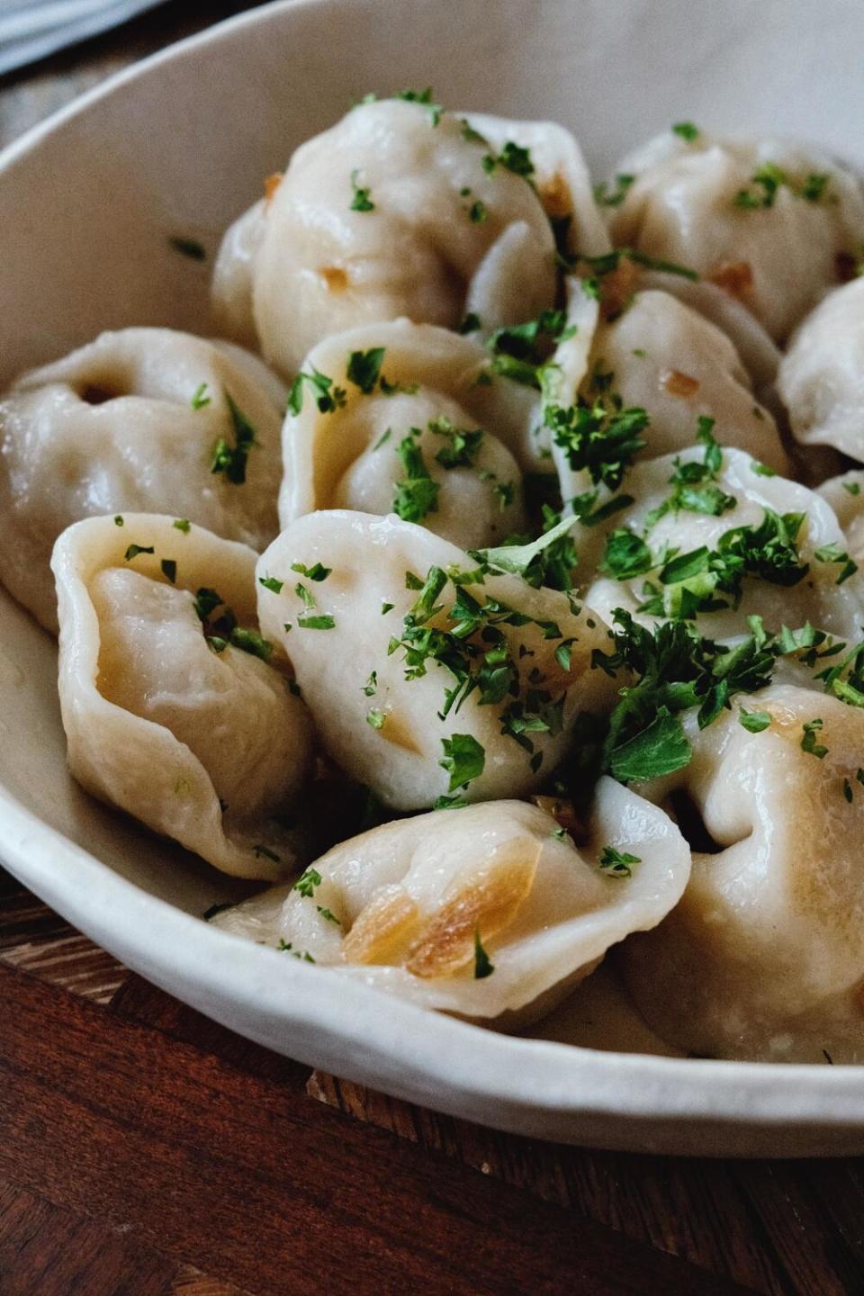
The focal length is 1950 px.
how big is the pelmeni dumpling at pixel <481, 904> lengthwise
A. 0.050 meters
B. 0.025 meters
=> A. 0.050 meters
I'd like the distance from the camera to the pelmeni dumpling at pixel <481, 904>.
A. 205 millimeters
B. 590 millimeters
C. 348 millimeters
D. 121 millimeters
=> A. 205 millimeters
